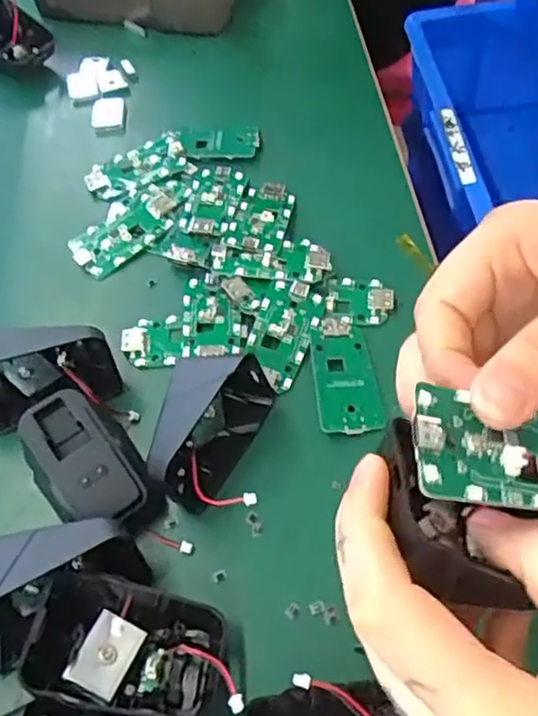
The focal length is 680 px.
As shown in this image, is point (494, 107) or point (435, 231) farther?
point (494, 107)

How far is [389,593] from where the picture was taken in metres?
0.17

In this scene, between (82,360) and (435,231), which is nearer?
(82,360)

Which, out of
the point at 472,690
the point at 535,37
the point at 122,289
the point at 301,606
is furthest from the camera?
the point at 535,37

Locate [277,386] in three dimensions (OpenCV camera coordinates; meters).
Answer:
(0.005, 0.014, 0.344)

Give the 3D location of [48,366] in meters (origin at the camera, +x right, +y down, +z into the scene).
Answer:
(-0.109, 0.004, 0.343)

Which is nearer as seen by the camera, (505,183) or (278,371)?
(278,371)

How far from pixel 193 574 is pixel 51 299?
17.7 cm

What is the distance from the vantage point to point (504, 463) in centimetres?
18.7

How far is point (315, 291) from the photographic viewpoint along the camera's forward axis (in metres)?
0.36

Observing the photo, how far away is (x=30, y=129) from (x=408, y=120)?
1.502ft

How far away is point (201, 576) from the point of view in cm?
30.0

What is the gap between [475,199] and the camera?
1.868ft

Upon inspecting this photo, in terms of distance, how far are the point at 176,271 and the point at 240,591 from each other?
178 millimetres

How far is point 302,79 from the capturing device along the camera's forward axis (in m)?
0.51

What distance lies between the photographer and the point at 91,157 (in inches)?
17.62

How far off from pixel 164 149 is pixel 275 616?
11.54 inches

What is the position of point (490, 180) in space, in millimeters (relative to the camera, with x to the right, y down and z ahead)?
(260, -207, 764)

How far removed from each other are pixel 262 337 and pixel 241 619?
13.4 centimetres

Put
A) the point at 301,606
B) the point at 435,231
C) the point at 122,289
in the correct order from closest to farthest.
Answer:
the point at 301,606
the point at 122,289
the point at 435,231

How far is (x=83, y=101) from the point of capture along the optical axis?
47.8 cm

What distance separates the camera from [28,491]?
324mm

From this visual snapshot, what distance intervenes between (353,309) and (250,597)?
0.15 meters
